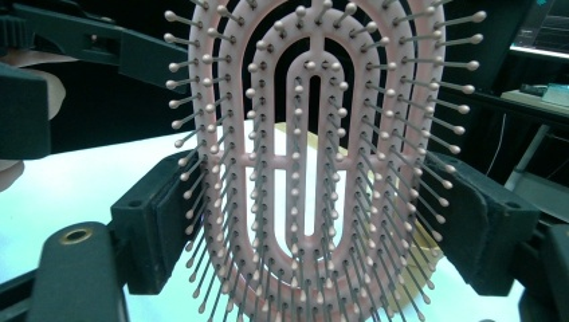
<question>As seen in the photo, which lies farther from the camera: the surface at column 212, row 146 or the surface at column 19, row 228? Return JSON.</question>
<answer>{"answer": "surface at column 19, row 228"}</answer>
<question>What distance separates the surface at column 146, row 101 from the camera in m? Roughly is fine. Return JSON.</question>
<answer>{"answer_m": 0.69}</answer>
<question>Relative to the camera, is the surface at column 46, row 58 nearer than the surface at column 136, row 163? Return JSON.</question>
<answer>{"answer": true}</answer>
